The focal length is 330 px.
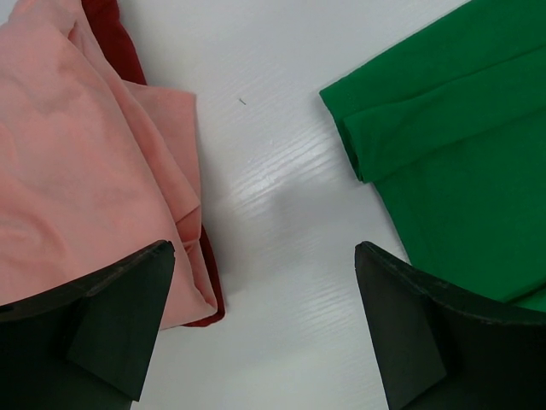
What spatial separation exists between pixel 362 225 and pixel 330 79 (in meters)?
0.102

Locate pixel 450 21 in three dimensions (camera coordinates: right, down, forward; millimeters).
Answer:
(107, -116, 203)

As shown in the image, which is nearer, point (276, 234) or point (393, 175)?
point (393, 175)

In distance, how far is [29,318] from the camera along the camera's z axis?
0.066 meters

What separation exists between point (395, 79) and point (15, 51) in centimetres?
22.2

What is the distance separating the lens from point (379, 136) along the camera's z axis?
8.06 inches

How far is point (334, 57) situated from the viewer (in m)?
0.223

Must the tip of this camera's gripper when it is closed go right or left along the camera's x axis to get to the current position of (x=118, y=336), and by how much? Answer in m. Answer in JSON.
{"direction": "left", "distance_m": 0.041}

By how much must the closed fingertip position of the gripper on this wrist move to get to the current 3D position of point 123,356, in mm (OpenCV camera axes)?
(-41, 29, -48)

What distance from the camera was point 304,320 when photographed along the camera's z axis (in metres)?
0.254

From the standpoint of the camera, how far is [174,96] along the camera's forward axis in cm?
23.8

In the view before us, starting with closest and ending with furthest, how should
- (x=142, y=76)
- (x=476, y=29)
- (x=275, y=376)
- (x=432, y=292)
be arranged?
(x=432, y=292) → (x=476, y=29) → (x=142, y=76) → (x=275, y=376)

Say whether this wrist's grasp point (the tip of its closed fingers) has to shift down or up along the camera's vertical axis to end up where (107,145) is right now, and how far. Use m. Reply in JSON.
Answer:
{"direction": "up", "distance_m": 0.052}

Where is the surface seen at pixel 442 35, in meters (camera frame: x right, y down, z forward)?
(0.103, -0.108, 0.204)

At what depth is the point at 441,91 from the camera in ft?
0.675

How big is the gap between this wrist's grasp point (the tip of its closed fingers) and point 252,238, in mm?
104

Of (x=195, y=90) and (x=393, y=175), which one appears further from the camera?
(x=195, y=90)

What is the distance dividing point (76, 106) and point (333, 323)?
0.723ft

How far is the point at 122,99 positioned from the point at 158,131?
1.09 inches

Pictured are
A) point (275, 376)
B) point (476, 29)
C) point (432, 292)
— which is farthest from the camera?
point (275, 376)

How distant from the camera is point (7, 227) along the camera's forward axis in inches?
9.36

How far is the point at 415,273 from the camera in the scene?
0.328 ft

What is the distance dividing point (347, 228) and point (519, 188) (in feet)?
0.361

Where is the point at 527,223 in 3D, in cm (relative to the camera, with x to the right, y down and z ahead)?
(16.1, 0.9, 21.1)

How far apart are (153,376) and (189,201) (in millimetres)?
176

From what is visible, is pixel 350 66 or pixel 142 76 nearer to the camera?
pixel 350 66

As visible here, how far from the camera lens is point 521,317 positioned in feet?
0.199
